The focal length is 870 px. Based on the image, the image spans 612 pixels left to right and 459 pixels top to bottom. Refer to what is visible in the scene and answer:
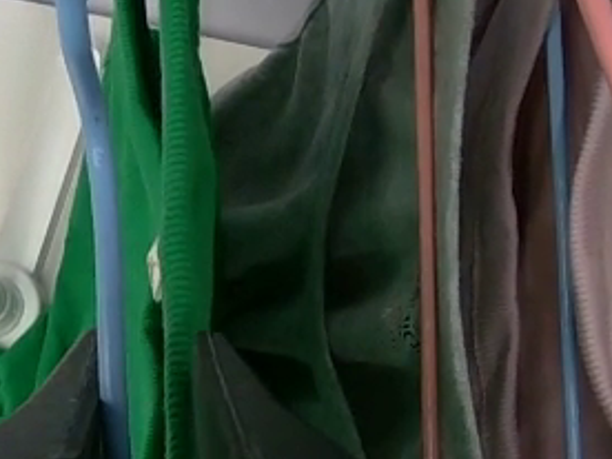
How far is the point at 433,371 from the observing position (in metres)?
0.23

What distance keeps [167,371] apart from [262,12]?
44.5 cm

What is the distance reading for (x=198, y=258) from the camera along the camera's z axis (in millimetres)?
146

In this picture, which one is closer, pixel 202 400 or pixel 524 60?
pixel 202 400

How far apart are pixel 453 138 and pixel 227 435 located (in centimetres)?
13.9

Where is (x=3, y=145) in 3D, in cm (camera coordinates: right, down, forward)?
(-19.8, -5.6, 54.8)

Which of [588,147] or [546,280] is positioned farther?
[546,280]

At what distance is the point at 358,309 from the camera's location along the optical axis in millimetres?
286

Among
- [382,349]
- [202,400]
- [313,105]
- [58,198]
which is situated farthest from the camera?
[58,198]

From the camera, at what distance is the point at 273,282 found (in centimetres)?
34.6

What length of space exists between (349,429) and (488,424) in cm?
4.2

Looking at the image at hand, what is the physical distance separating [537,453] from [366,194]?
9.1 centimetres

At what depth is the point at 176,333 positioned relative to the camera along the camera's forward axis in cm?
13.9

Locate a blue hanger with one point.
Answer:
(114,293)

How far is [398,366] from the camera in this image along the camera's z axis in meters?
0.27

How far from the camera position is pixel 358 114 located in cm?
28.2

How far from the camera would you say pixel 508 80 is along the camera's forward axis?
0.25 metres

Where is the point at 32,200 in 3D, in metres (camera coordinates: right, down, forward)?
(-0.170, -0.018, 0.522)
